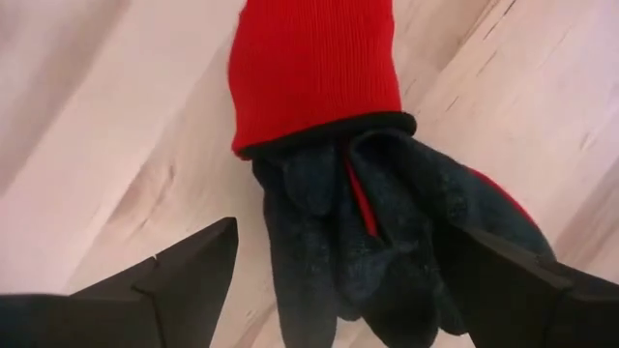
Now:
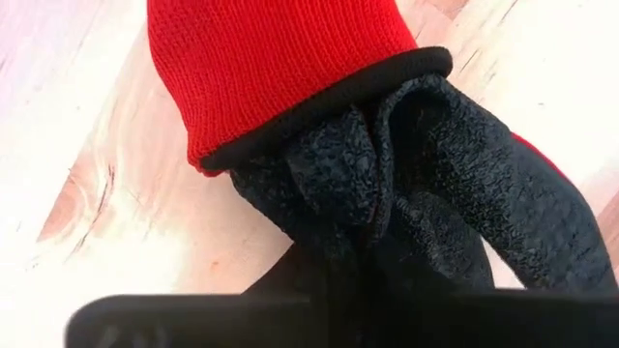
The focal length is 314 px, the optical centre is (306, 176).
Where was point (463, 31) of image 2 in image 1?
[448, 81]
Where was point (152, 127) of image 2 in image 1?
[207, 138]
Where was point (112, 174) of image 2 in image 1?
[172, 172]
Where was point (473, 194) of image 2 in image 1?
moved
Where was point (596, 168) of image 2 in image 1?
[557, 194]
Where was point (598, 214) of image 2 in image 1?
[561, 233]
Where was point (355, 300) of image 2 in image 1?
moved
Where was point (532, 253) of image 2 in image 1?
moved
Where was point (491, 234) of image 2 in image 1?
moved
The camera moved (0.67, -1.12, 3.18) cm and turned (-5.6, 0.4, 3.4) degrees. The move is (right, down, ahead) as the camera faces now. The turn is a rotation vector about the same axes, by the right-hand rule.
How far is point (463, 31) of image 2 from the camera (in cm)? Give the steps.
In image 1: (448, 81)
Lens distortion: small
With the camera's turn undone = (448, 81) rotated by (5.6, -0.4, -3.4) degrees = (444, 38)
Disparity in x = 444 - 463 = -19 px
Pixels from centre = 444 - 306 = 138 px
Depth = (focal length × move right - pixels from centre × move ahead) / disparity = (314 × 0.67 - 138 × 3.18) / (-19) = (210.38 - 438.84) / (-19) = -228.46 / (-19) = 12.0 cm
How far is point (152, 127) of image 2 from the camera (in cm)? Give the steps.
In image 1: (207, 138)
Lens distortion: small
With the camera's turn undone = (207, 138) rotated by (5.6, -0.4, -3.4) degrees = (200, 112)
Disparity in x = 200 - 152 = 48 px
Pixels from centre = 200 - 306 = -106 px
Depth = (focal length × move right - pixels from centre × move ahead) / disparity = (314 × 0.67 - (-106) × 3.18) / 48 = (210.38 - (-337.08)) / 48 = 547.46 / 48 = 11.4 cm
